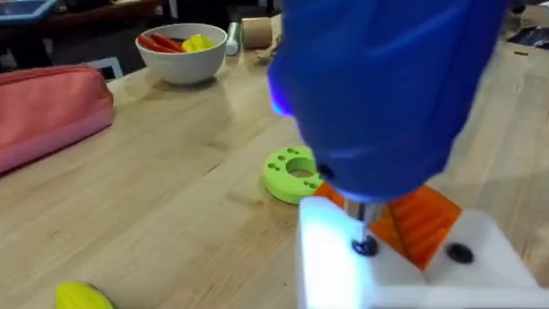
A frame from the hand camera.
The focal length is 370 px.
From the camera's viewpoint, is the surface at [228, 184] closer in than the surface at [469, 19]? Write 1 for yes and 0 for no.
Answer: 0
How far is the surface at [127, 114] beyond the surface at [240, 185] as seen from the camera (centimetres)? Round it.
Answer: 13
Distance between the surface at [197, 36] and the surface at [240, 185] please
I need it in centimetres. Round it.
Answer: 34
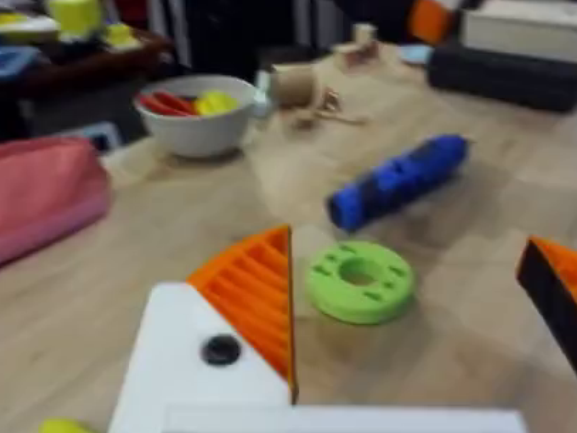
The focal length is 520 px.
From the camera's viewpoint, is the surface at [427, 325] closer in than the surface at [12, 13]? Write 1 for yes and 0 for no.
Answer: 1
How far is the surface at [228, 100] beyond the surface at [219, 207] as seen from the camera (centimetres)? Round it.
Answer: 12
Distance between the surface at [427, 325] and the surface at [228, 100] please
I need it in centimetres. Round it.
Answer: 41
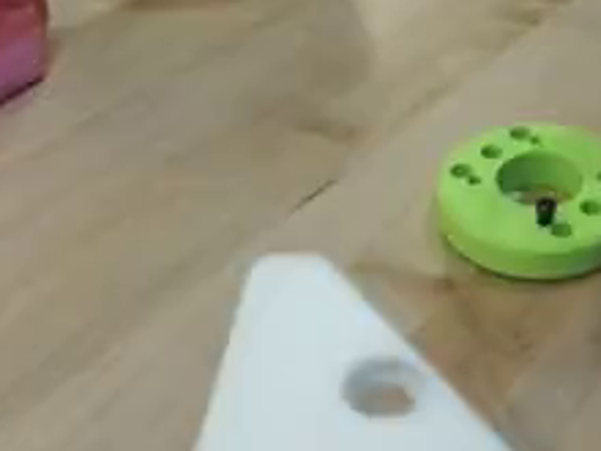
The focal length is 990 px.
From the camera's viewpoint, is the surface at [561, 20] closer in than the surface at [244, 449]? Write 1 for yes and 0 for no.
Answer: 0
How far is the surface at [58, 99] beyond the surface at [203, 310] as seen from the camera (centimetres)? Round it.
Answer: 14
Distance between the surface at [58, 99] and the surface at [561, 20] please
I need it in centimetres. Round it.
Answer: 28
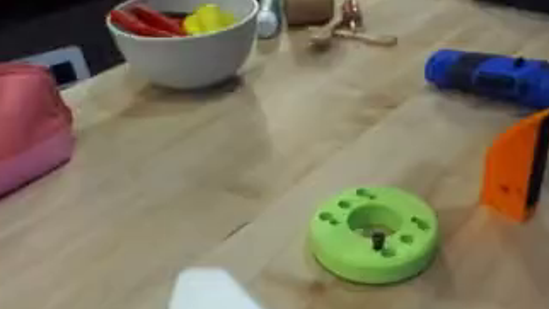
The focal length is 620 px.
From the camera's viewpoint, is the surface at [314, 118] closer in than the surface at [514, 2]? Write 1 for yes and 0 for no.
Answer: 1
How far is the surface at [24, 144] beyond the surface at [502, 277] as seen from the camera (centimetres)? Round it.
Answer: 14
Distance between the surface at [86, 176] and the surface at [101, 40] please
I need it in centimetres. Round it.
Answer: 273
